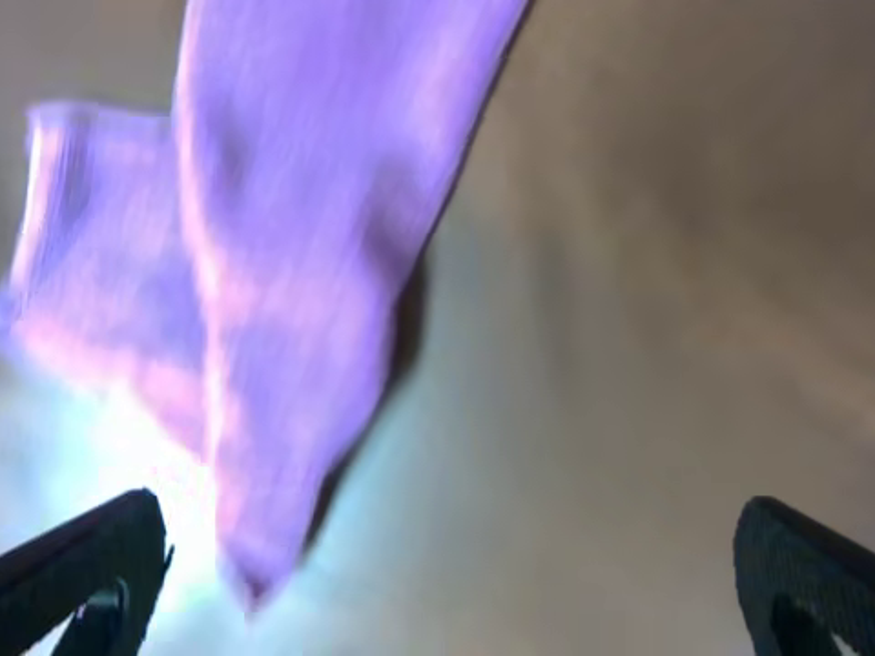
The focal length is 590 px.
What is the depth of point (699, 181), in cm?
22.7
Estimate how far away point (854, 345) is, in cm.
23.1
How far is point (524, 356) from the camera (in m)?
0.246
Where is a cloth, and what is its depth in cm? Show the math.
Pixel: (232, 219)
Edges: (29, 167), (394, 301)
Apparent size = √((394 − 29)² + (301 − 167)²) = 389 px
Physical size ≈ 16.9 cm
Distance from the camera = focal length × physical size / apparent size = 590 × 16.9 / 389 = 25.6 cm
